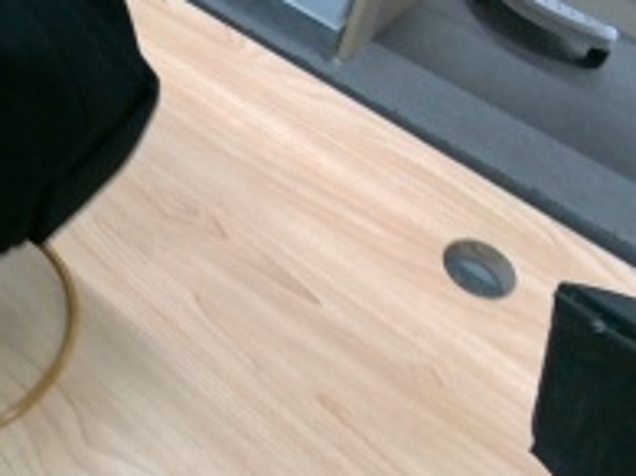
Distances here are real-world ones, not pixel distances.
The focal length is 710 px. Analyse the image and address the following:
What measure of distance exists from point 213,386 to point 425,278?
0.543ft

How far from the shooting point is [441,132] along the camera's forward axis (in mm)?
1609

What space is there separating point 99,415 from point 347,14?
1.399 m

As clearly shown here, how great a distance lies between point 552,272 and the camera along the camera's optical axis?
51.1 centimetres

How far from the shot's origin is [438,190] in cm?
53.4

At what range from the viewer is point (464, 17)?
195.7 cm

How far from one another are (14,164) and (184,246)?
22.6 centimetres

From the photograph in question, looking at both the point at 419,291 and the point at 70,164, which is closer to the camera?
the point at 70,164

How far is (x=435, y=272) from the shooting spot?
48.0cm

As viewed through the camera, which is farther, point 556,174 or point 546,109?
point 546,109

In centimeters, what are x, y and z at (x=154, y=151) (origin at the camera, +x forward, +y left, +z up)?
(48.1, 11.3, 6.0)

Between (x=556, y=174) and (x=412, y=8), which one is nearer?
(x=556, y=174)

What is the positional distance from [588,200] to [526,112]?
10.68 inches

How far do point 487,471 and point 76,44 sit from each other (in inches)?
11.90

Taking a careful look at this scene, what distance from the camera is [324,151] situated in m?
0.529

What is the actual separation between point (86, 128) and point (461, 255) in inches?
12.51

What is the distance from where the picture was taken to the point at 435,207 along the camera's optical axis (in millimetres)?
522

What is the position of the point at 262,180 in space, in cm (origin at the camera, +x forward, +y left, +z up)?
(49.1, 4.0, 3.9)

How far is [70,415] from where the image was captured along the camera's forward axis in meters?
0.340

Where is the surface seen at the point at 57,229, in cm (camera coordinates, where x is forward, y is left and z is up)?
(25.2, 9.7, 0.3)

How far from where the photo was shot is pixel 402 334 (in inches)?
17.24

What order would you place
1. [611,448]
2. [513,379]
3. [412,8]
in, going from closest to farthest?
[611,448], [513,379], [412,8]

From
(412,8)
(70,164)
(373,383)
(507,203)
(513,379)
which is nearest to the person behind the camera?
(70,164)
